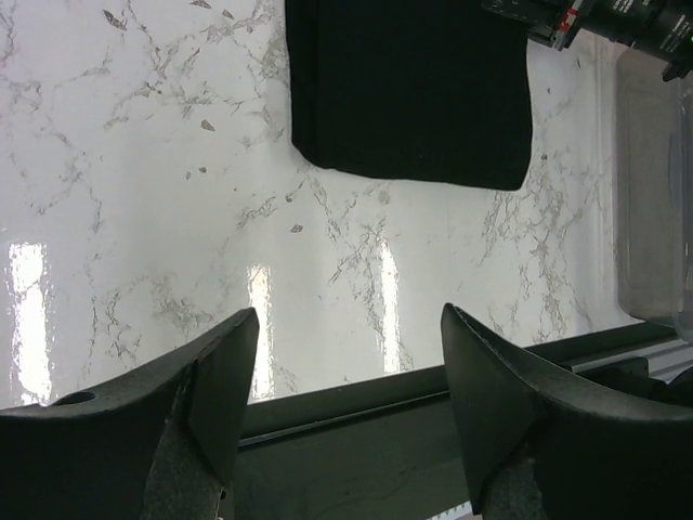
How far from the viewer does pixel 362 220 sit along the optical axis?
15.23 inches

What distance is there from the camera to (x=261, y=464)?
33.8 cm

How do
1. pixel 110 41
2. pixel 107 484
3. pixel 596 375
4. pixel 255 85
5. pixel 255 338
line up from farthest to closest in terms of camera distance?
1. pixel 596 375
2. pixel 255 85
3. pixel 110 41
4. pixel 255 338
5. pixel 107 484

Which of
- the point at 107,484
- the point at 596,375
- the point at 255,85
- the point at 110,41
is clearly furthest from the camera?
the point at 596,375

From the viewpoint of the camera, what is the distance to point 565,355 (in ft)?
1.78

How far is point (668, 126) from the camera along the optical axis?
0.54m

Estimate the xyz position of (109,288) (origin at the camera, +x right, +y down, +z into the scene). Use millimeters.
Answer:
(-166, 18, 287)

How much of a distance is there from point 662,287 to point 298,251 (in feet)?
1.61

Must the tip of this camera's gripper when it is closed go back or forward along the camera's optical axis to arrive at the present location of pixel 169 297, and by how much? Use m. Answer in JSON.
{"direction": "forward", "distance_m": 0.157}

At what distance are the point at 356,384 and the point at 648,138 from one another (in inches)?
20.13

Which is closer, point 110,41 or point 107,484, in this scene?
point 107,484

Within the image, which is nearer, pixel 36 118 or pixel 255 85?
pixel 36 118

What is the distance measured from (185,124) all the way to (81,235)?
0.349 feet

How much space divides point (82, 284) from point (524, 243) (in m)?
0.44

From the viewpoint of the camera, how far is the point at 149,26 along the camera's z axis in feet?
0.98

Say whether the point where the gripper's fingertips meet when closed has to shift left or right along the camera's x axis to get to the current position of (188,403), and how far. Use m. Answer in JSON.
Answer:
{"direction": "left", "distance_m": 0.032}

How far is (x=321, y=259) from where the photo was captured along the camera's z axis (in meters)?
0.37

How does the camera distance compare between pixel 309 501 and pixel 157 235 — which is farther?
pixel 309 501

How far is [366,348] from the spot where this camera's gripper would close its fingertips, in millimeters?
250

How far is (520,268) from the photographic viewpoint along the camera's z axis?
1.624 feet

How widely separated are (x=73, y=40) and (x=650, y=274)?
2.207ft

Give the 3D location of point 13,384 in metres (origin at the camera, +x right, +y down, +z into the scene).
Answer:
(-0.212, 0.076, 0.262)

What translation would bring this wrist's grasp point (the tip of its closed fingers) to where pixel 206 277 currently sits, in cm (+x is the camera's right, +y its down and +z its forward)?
(-10.8, -0.6, 17.0)

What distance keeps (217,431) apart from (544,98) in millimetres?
547

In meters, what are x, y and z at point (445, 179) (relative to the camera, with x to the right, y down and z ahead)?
(0.093, -0.082, 0.424)

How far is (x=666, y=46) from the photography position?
0.39 meters

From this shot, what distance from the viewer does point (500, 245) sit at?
47.8 centimetres
